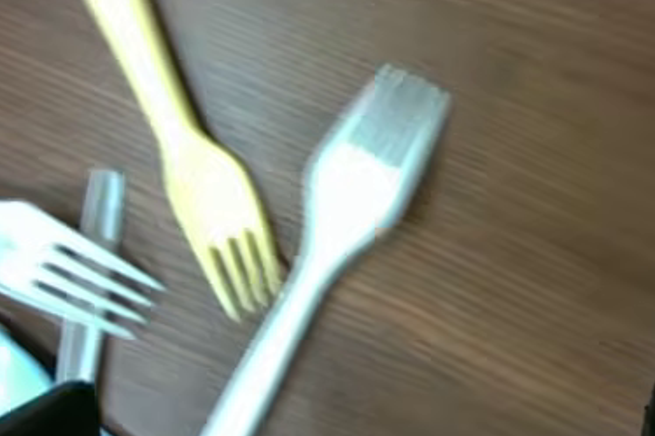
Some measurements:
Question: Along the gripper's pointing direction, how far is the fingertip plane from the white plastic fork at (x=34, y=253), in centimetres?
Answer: 8

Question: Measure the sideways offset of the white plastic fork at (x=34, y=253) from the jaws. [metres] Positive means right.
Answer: -0.11

